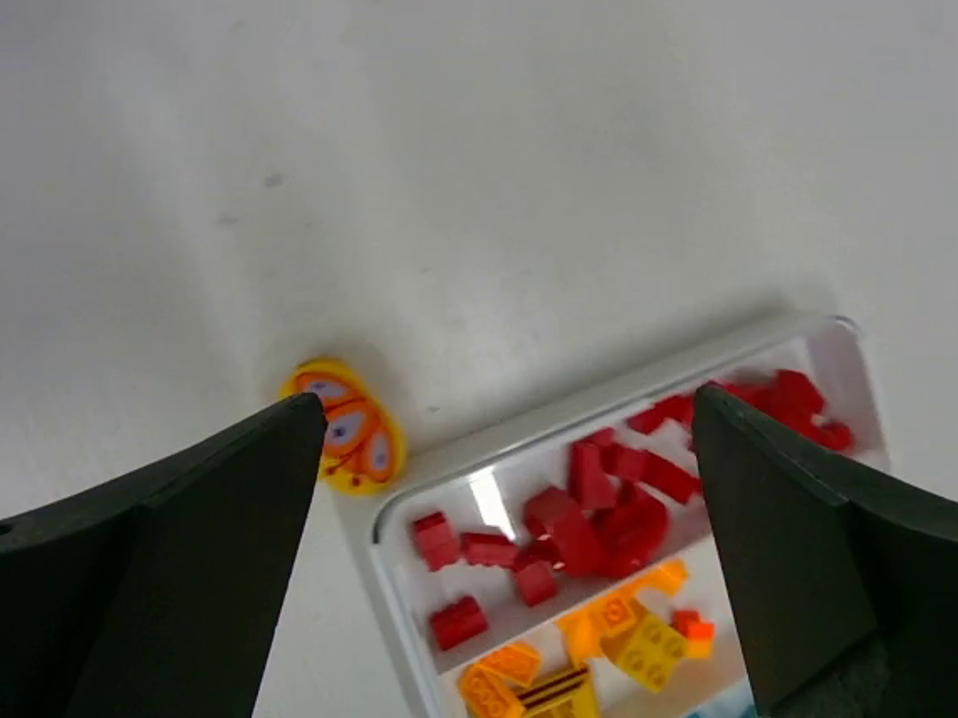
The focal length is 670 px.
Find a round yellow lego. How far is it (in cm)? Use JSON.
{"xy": [364, 450], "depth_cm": 28.3}
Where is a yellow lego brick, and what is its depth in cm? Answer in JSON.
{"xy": [517, 663], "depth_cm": 32.0}
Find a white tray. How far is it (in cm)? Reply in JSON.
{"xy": [484, 495], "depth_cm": 32.1}
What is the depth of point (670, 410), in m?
0.337
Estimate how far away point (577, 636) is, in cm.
32.9
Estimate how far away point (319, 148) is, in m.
0.304
